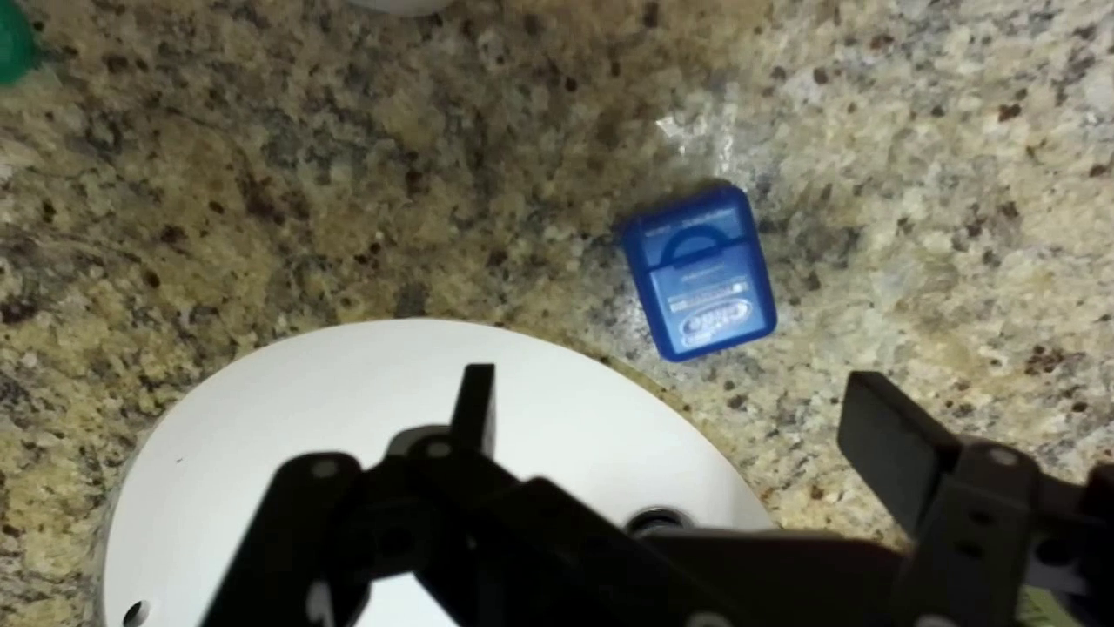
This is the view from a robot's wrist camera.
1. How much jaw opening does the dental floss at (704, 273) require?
1.6 inches
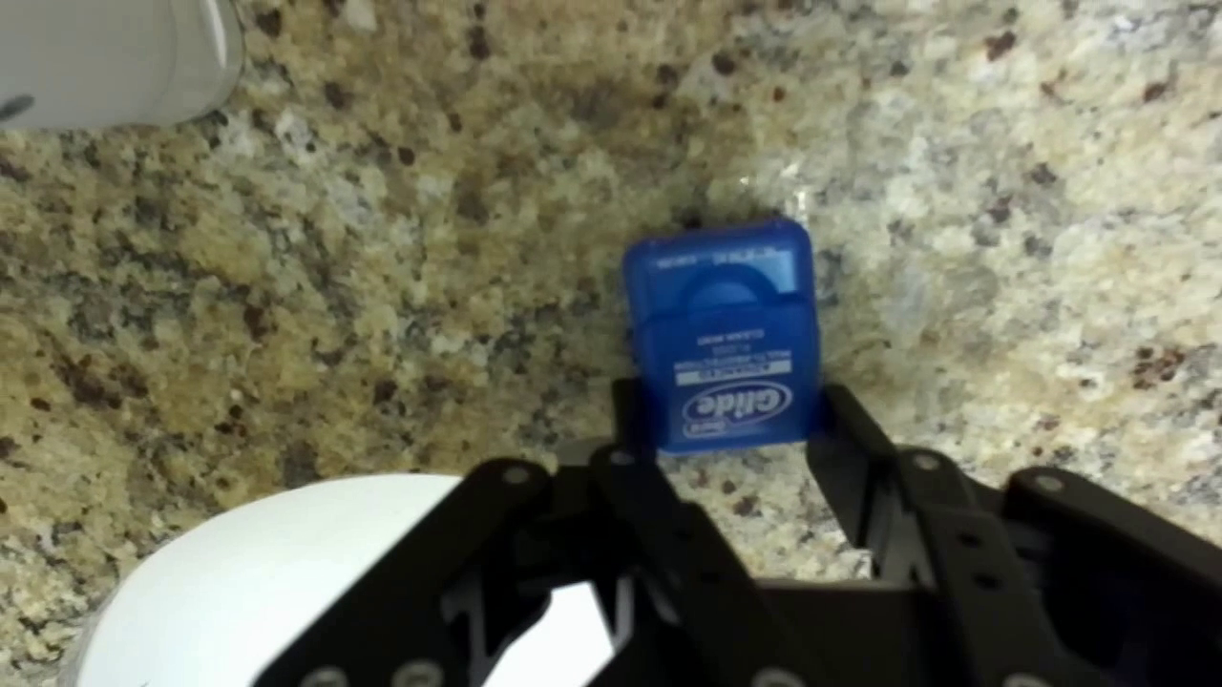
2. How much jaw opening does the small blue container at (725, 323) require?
1.5 inches
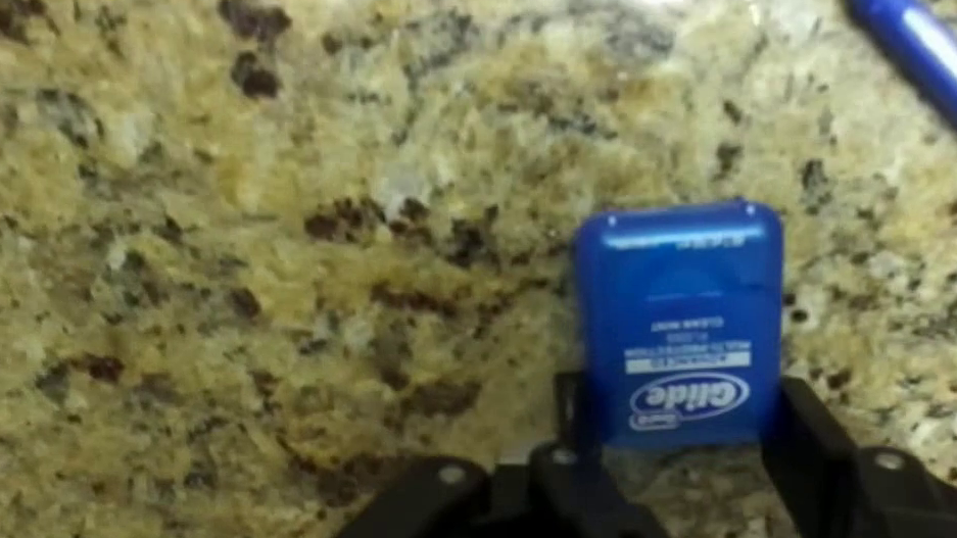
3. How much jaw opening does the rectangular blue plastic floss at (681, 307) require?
1.6 inches
